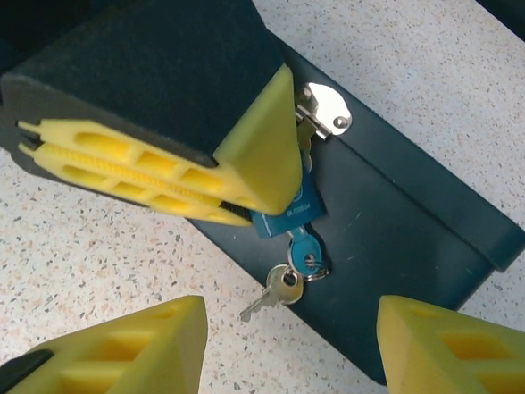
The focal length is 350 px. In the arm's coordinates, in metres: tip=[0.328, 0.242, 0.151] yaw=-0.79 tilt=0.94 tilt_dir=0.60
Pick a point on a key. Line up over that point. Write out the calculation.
Key: pixel (279, 288)
Going straight down, the gripper lands at: (237, 337)
Offset right in the picture ≈ 0.002 m
Offset up in the picture ≈ 0.011 m
Picture right, in the arm's axes = (cos(yaw), sin(yaw)) = (cos(-0.79), sin(-0.79)) = (0.704, -0.710)
Picture up, in the arm's axes = (-sin(yaw), cos(yaw)) = (0.710, 0.704)
Move = offset right * picture right + offset up * picture up = 0.002 * (0.704, -0.710) + 0.011 * (0.710, 0.704) = (0.009, 0.006) m
New position = tip + move = (0.328, 0.242) + (0.009, 0.006) = (0.337, 0.248) m
Length of the move = sqrt(0.009^2 + 0.006^2) = 0.011 m
Lined up already (within 0.02 m)? 0.011 < 0.02, so yes
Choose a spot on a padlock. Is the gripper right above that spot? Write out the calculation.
Padlock: pixel (295, 209)
Going straight down, the gripper lands at: (237, 337)
Offset right in the picture ≈ 0.002 m
Offset up in the picture ≈ 0.032 m
Picture right, in the arm's axes = (cos(yaw), sin(yaw)) = (cos(-0.79), sin(-0.79)) = (0.704, -0.710)
Picture up, in the arm's axes = (-sin(yaw), cos(yaw)) = (0.710, 0.704)
Move = offset right * picture right + offset up * picture up = 0.002 * (0.704, -0.710) + 0.032 * (0.710, 0.704) = (0.024, 0.021) m
New position = tip + move = (0.328, 0.242) + (0.024, 0.021) = (0.352, 0.263) m
Length of the move = sqrt(0.024^2 + 0.021^2) = 0.032 m
Lined up (within 0.02 m)? 0.032 >= 0.02, so no
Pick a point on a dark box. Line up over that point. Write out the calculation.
Dark box: pixel (402, 206)
Going straight down, the gripper lands at: (237, 337)
Offset right in the picture ≈ 0.041 m
Offset up in the picture ≈ 0.037 m
Picture right, in the arm's axes = (cos(yaw), sin(yaw)) = (cos(-0.79), sin(-0.79)) = (0.704, -0.710)
Picture up, in the arm's axes = (-sin(yaw), cos(yaw)) = (0.710, 0.704)
Move = offset right * picture right + offset up * picture up = 0.041 * (0.704, -0.710) + 0.037 * (0.710, 0.704) = (0.055, -0.003) m
New position = tip + move = (0.328, 0.242) + (0.055, -0.003) = (0.383, 0.239) m
Length of the move = sqrt(0.055^2 + (-0.003)^2) = 0.055 m
Lined up already (within 0.02 m)? 0.055 >= 0.02, so no
